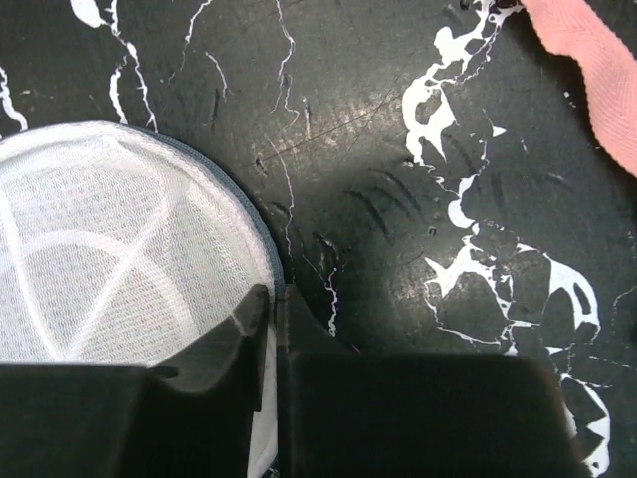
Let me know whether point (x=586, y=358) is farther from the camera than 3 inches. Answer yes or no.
yes

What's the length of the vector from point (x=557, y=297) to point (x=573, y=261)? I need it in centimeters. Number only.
1.3

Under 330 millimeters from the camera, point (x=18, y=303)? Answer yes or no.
yes

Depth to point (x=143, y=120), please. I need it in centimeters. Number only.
14.9

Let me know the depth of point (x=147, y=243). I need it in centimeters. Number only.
14.9

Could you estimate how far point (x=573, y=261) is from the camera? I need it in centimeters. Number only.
14.3

